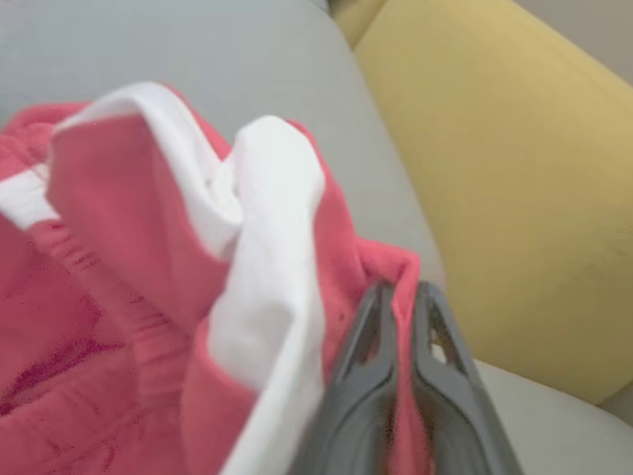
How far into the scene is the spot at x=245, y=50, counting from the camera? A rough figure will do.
30 inches
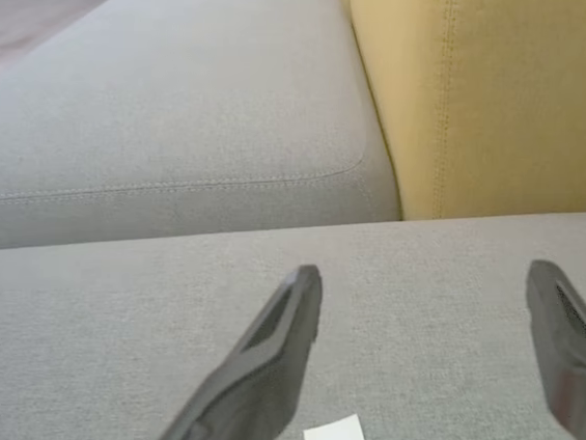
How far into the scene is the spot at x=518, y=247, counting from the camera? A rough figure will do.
14 inches
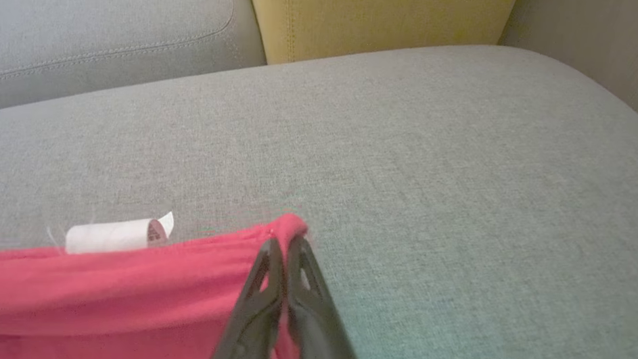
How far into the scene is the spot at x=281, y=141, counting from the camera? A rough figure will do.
9 inches
